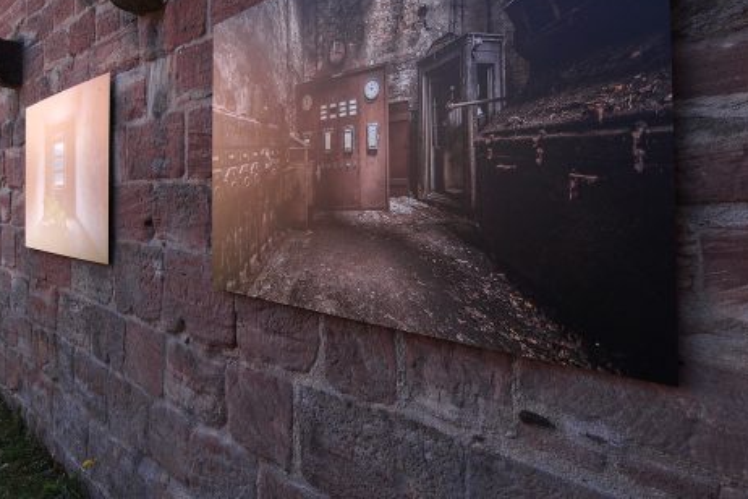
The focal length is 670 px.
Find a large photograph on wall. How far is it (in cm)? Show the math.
Pixel: (68, 172)
Endpoints: (65, 255), (72, 88)
Size in pixels = √((72 − 65)² + (255 − 88)²) = 167 px
Physical size ≈ 80.0 cm
Distance from the camera = focal length × physical size / size in pixels = 670 × 80.0 / 167 = 321.0 cm
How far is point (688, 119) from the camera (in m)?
1.275
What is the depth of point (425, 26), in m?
1.563
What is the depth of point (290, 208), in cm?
190.7
